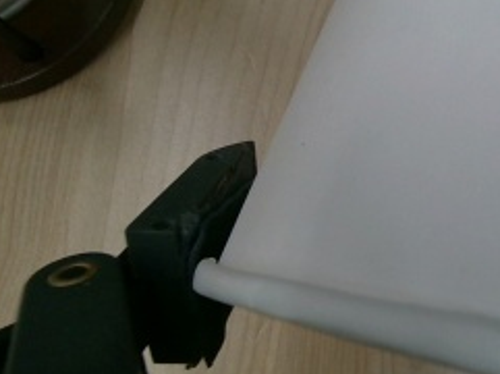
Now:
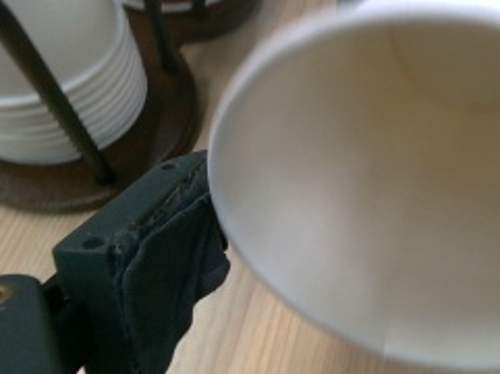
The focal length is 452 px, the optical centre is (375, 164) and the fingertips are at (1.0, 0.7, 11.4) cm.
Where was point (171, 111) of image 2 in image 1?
out of view
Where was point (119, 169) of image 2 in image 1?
[43, 41]
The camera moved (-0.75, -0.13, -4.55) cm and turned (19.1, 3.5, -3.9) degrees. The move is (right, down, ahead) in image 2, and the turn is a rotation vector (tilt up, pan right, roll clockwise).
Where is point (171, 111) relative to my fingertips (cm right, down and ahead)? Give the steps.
Same point in image 1: out of view, so can't triangulate
Estimated depth ≈ 21.6 cm
Right of the camera = (x − centre x) × depth ÷ focal length = (171 − 375) × 21.6 ÷ 452 = -9.7 cm
Down from the camera = (y − centre y) × depth ÷ focal length = (111 − 164) × 21.6 ÷ 452 = -2.5 cm
Offset = (right, down, depth) − fingertips = (-9.7, -2.5, 21.6) − (1.0, 0.7, 11.4) = (-10.7, -3.2, 10.2) cm
Between the fingers? no
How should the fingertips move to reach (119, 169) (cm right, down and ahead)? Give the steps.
Same point in image 1: (43, 41)
Lens distortion: small
Corrected for the turn = (43, 41) rotated by (-19.1, -3.5, 3.9) degrees = (18, 169)
Parallax in x = 18 − 119 = -101 px
Pixels from centre = 18 − 375 = -357 px
Depth = (focal length × move right − pixels from centre × move ahead) ÷ parallax = (452 × (-0.75) − (-357) × (-4.55)) ÷ (-101) = (-339 − 1624.35) ÷ (-101) = -1963.35 ÷ (-101) = 19.4 cm
Right of the camera = (x − centre x) × depth ÷ focal length = (119 − 375) × 19.4 ÷ 452 = -11.0 cm
Down from the camera = (y − centre y) × depth ÷ focal length = (169 − 164) × 19.4 ÷ 452 = 0.2 cm
Offset = (right, down, depth) − fingertips = (-11.0, 0.2, 19.4) − (1.0, 0.7, 11.4) = (-12.0, -0.5, 8.0) cm
Between the fingers? no
